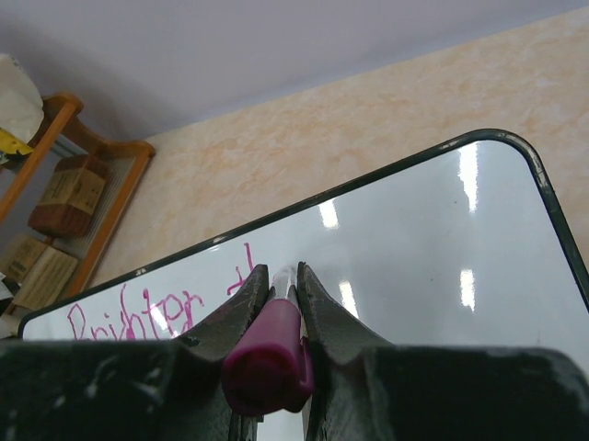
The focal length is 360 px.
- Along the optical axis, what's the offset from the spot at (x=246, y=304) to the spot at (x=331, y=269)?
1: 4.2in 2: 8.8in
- 1
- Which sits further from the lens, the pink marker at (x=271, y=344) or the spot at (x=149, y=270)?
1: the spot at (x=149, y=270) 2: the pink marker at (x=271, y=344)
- 1
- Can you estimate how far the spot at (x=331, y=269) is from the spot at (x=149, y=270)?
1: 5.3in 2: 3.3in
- 1
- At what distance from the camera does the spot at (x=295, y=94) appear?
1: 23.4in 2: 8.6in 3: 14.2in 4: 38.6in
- 1
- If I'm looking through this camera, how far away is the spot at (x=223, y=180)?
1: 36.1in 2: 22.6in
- 2
